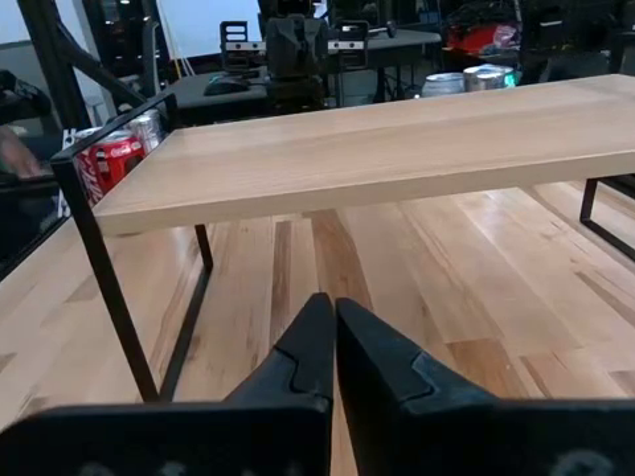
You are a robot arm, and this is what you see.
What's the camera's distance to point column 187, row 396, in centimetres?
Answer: From the lens, point column 187, row 396 is about 30.4 centimetres away.
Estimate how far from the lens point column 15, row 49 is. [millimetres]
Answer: From the lens, point column 15, row 49 is about 2715 millimetres away.
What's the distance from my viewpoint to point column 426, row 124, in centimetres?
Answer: Point column 426, row 124 is at a depth of 30.2 centimetres.
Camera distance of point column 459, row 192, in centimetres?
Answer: Looking through the camera, point column 459, row 192 is about 22.1 centimetres away.
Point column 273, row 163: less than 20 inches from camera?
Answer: Yes.
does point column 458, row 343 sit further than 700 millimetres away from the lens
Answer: No.
